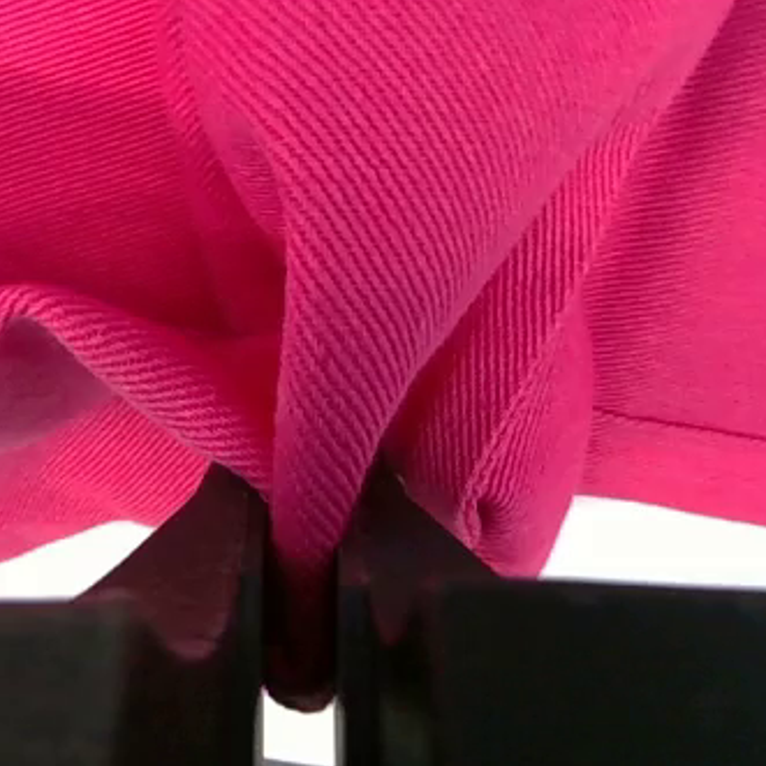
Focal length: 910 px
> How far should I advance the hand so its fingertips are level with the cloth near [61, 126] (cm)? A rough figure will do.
Roughly 4 cm.
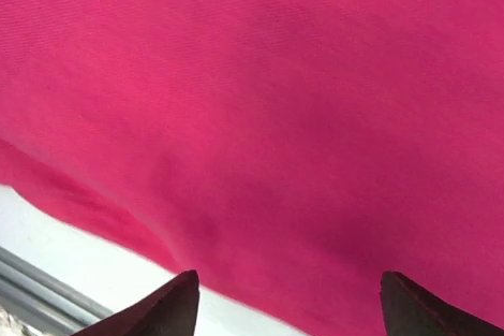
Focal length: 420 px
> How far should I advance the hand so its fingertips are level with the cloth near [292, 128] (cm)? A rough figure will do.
Roughly 6 cm.
